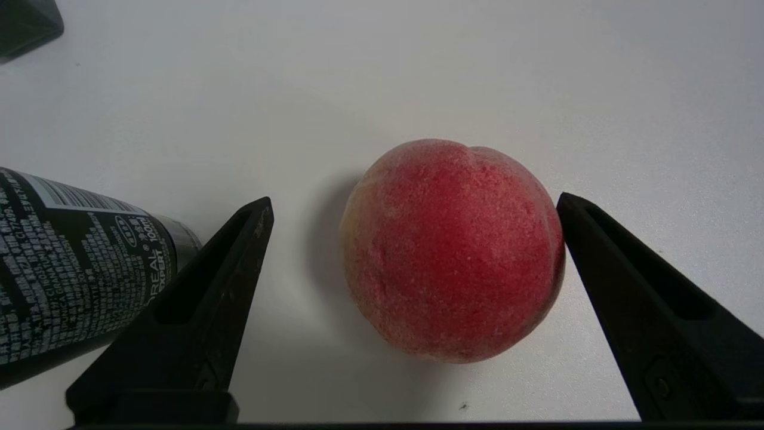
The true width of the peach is 6.9 centimeters.
